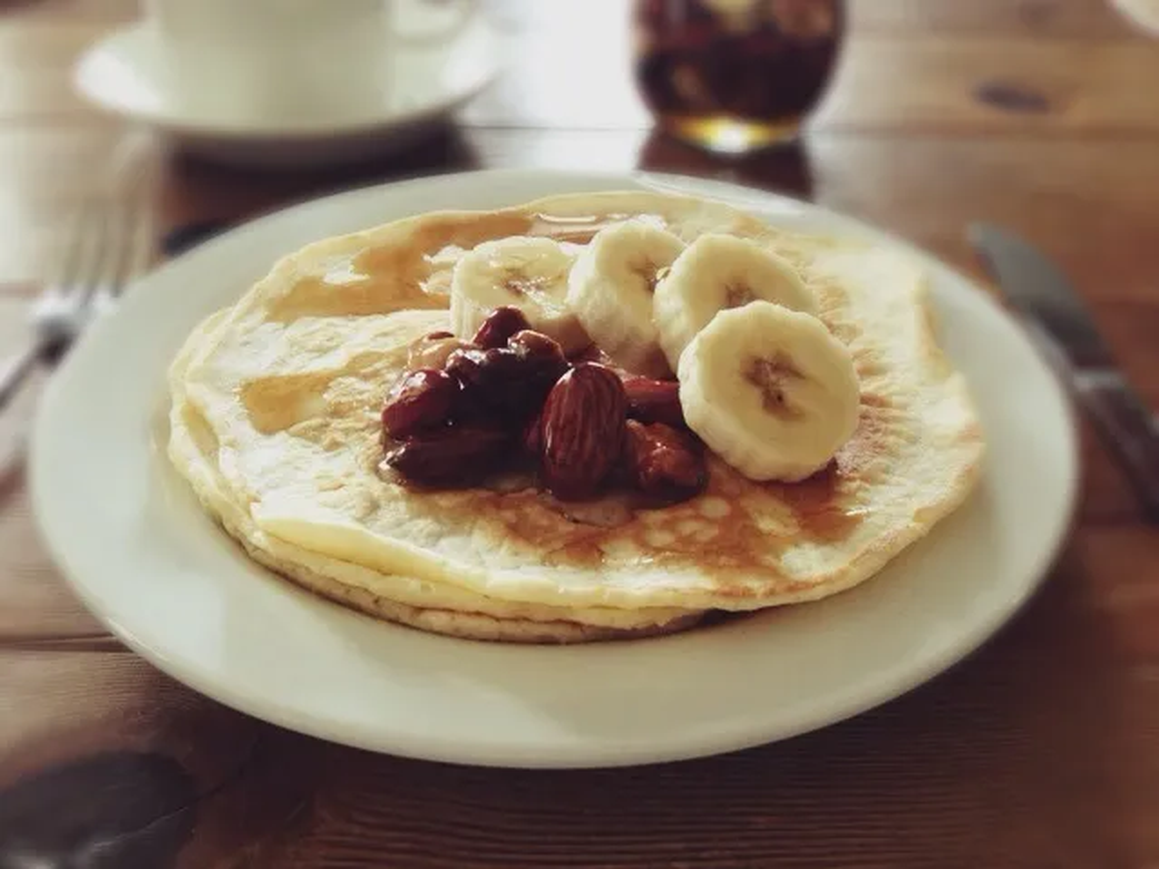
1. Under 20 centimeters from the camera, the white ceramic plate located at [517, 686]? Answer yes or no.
No.
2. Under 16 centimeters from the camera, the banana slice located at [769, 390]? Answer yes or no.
No.
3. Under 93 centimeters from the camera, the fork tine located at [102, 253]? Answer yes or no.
Yes.
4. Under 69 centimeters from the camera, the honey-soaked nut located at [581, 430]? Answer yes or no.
Yes.
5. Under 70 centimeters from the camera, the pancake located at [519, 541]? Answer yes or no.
Yes.
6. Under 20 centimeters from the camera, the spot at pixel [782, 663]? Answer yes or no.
No.
